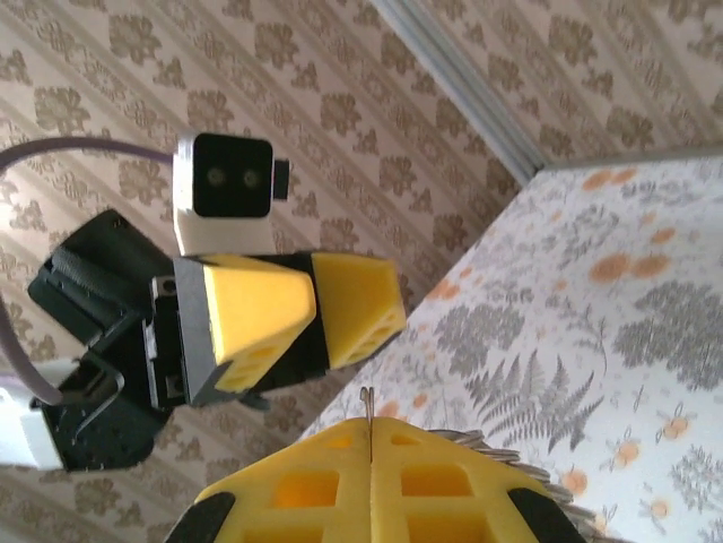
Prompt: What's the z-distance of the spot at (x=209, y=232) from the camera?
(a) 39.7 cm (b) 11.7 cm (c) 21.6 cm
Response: c

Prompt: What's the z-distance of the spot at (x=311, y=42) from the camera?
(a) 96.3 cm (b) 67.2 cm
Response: b

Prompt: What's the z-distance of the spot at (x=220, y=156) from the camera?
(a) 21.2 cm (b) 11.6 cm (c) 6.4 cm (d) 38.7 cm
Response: a

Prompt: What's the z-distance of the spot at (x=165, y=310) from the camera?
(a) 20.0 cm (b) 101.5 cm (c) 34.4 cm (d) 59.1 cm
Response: a

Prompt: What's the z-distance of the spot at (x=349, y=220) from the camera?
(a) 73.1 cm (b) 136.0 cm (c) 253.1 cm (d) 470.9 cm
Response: a

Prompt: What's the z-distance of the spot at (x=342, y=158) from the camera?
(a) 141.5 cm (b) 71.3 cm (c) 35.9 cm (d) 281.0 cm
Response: b

